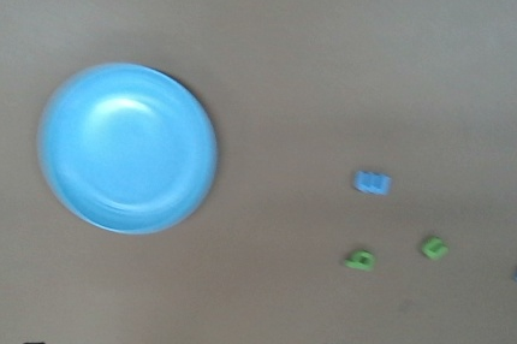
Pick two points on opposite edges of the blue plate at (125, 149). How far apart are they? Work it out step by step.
True span ≈ 20.2 cm
Edges: (101, 228), (154, 69)
Apparent span = sqrt((154 - 101)^2 + (228 - 69)^2) = 168 px
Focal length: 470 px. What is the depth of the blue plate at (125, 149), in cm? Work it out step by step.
Distance = focal length * true span / apparent span = 470 * 20.2 / 168 = 56.5 cm
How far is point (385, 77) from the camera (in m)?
0.55
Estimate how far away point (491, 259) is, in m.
0.61
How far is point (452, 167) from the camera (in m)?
0.58
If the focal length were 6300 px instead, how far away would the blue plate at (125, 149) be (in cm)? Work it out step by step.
Distance = focal length * true span / apparent span = 6300 * 20.2 / 168 = 757.5 cm
